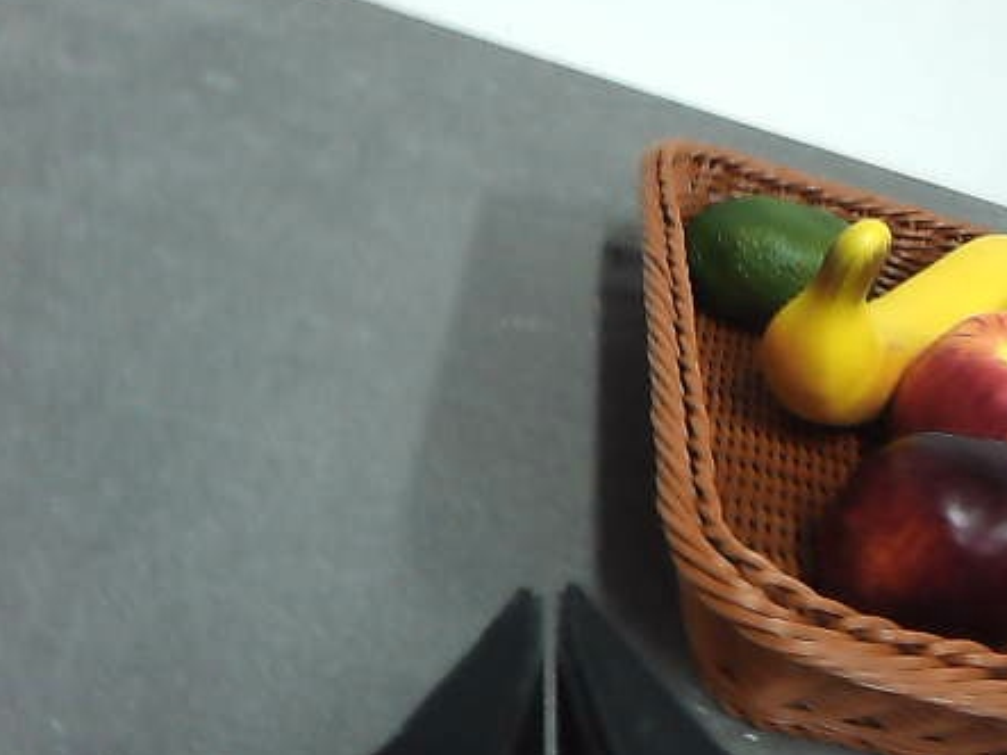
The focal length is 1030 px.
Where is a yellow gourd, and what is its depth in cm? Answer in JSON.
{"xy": [833, 335], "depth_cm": 33.0}
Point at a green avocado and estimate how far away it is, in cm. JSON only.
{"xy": [764, 255], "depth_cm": 41.3}
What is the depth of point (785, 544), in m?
0.328
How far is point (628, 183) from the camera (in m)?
0.567
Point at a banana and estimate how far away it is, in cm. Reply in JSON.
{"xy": [953, 289], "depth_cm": 40.6}
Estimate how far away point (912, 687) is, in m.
0.224
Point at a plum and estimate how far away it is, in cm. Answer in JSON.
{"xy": [944, 533], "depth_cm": 26.7}
